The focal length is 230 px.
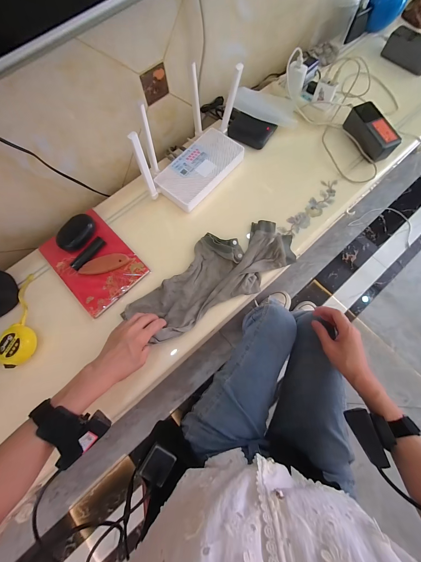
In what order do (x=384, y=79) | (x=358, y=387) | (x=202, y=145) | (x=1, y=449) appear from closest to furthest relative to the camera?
(x=1, y=449) < (x=358, y=387) < (x=202, y=145) < (x=384, y=79)

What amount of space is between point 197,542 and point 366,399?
12.39 inches

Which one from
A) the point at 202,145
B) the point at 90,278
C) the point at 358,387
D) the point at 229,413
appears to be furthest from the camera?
the point at 202,145

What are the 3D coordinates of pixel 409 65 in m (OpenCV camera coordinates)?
(0.553, -0.599, 0.649)

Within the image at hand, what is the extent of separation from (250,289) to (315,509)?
318mm

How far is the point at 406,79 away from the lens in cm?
64.0

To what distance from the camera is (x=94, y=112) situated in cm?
45.3

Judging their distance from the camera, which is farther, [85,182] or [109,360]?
[85,182]

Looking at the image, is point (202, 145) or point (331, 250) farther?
point (331, 250)

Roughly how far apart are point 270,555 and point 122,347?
277 mm

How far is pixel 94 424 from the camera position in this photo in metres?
0.331

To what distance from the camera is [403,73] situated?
0.646m

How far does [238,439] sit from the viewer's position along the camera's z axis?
17.06 inches

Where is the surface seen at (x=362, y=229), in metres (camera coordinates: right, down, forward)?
(0.697, -0.238, 1.072)

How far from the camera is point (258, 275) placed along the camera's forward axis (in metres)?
0.482

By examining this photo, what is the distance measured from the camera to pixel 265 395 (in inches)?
18.16

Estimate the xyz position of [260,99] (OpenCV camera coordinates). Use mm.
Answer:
(122, -446, 575)

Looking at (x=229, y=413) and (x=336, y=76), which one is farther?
(x=336, y=76)

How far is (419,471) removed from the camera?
0.999ft

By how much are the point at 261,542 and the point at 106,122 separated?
672mm

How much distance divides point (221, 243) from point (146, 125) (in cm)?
26.2

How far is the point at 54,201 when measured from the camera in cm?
54.7

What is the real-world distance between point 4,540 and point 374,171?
1453mm
